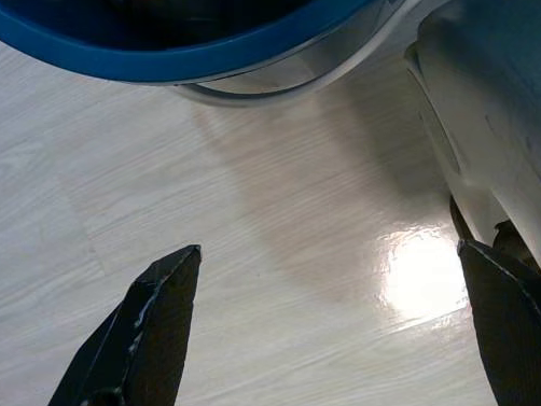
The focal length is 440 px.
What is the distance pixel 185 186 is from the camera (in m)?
0.514

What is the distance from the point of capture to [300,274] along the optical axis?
49.9cm

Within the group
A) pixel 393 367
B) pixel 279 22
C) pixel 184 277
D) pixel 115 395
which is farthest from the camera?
pixel 393 367

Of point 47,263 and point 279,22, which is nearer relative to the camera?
point 279,22

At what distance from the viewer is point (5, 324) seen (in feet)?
1.924

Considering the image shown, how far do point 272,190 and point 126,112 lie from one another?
0.199 meters

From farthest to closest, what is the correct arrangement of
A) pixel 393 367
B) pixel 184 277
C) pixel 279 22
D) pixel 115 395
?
pixel 393 367 → pixel 279 22 → pixel 184 277 → pixel 115 395

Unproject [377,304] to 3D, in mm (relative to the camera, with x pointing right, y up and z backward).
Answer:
(120, -113, -483)

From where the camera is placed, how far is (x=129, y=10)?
286 mm

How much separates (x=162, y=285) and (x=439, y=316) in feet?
1.451

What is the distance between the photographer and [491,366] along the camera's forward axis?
0.308 ft

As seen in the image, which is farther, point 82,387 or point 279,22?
point 279,22

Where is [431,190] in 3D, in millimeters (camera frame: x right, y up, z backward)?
(171, 14, -452)

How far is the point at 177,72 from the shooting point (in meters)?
0.175

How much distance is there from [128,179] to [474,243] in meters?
0.480

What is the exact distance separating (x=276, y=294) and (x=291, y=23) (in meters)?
0.386

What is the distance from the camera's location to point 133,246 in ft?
1.745

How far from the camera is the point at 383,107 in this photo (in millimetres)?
449

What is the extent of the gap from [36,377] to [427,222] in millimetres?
526

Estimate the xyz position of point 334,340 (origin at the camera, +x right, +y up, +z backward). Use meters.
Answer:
(0.073, -0.157, -0.496)

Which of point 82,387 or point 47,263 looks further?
point 47,263

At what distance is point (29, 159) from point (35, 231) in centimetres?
9.0

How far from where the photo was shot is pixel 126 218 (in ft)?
1.746
